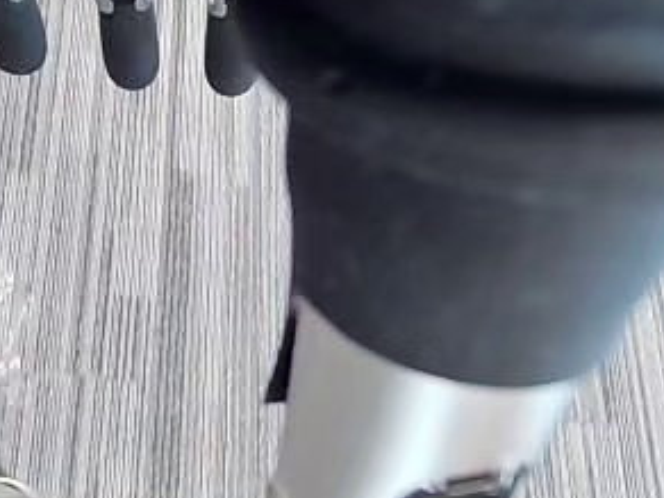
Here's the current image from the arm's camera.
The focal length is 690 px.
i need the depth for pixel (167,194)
688 millimetres
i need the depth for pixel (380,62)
49 millimetres
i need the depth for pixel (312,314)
64 millimetres
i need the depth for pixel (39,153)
615 millimetres
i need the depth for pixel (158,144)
696 millimetres
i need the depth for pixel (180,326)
663 millimetres
